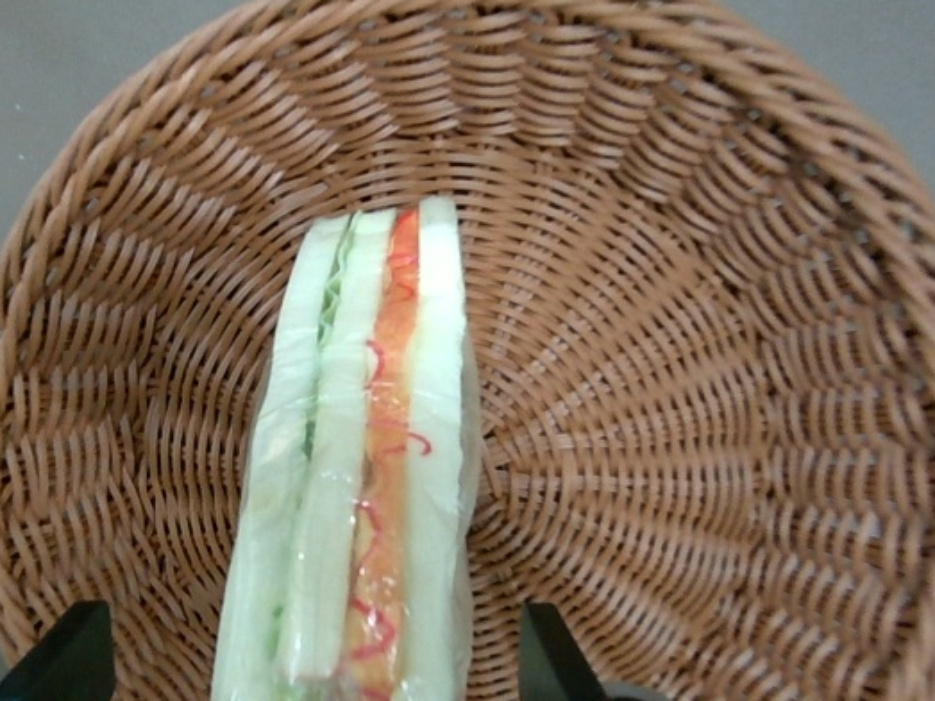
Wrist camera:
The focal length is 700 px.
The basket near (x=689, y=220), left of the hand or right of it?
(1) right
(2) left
(1)
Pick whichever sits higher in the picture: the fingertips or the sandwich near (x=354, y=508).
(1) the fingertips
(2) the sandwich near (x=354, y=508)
(2)
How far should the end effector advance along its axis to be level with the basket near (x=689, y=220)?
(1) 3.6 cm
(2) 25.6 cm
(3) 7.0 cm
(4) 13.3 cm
(3)
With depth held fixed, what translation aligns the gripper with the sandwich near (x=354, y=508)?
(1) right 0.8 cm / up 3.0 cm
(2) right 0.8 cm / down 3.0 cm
(1)
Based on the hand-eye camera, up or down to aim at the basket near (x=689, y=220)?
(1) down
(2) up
(2)
